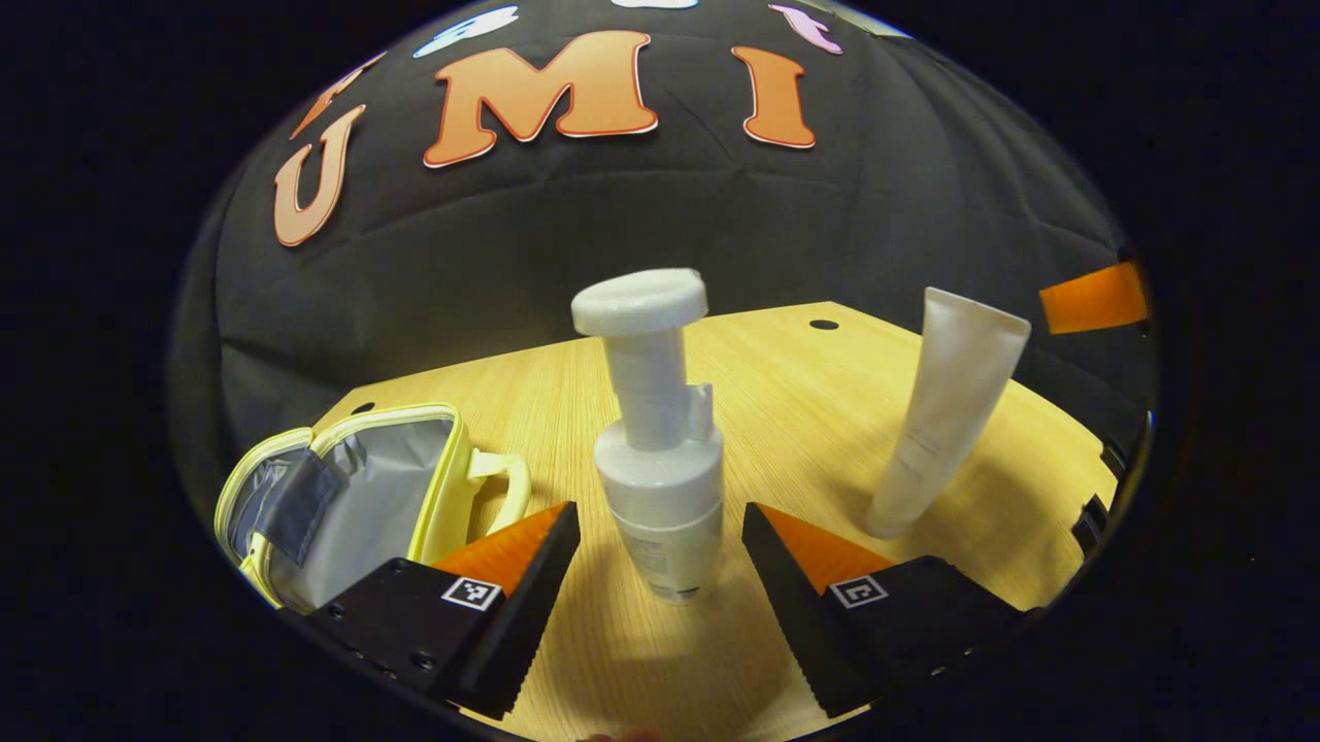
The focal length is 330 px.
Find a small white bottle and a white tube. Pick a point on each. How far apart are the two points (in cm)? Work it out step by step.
Small white bottle: at (662, 446), depth ≈ 10.3 cm
White tube: at (932, 441), depth ≈ 12.5 cm
Difference across the image ≈ 14.2 cm
Depth difference = 12.5 - 10.3 = 2.2 cm
Distance = √(difference across the image² + depth difference²) = √(14.2² + 2.2²) = 14.4 cm
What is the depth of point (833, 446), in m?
0.27
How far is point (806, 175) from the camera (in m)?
0.49
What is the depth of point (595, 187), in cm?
44.3
